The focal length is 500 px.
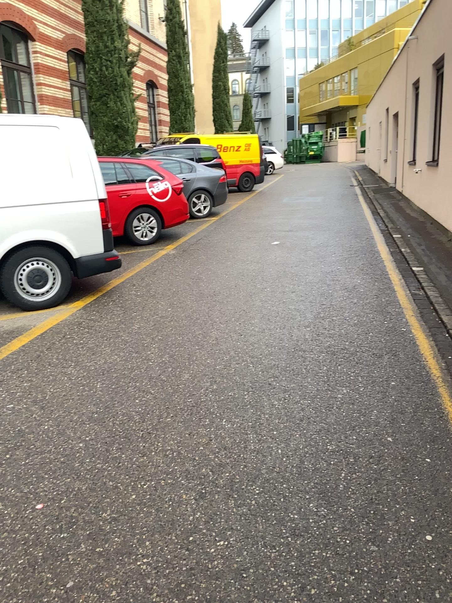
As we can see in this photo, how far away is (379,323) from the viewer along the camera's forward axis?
4398 millimetres

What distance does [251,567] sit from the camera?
192cm

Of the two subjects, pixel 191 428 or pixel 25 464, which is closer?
pixel 25 464

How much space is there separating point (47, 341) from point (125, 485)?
85.1 inches

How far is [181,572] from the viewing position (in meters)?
1.90

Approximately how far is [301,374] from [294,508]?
137 cm

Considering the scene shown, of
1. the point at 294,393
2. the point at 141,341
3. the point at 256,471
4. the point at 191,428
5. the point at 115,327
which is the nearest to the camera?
the point at 256,471

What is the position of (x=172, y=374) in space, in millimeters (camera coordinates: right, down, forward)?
(-375, 561, 3533)

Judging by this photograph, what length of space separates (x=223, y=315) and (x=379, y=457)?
235 centimetres

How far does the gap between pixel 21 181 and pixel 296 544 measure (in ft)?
13.5

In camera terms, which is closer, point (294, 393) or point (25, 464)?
point (25, 464)

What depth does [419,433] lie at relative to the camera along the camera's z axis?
2.76m

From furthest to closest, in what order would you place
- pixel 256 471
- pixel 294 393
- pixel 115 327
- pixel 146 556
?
pixel 115 327, pixel 294 393, pixel 256 471, pixel 146 556

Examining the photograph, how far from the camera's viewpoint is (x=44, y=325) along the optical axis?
181 inches

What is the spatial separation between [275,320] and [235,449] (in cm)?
203

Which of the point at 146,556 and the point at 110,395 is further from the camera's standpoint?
the point at 110,395

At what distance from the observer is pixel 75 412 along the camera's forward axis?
3068mm

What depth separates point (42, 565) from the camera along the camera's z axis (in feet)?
6.40

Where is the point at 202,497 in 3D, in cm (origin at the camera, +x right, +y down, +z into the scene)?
(-10, 92, 229)

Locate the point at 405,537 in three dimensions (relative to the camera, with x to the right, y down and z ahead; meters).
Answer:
(0.73, 0.98, 2.04)

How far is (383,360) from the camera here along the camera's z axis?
12.1 ft

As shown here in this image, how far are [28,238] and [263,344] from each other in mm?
2535

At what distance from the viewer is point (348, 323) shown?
4.43 m
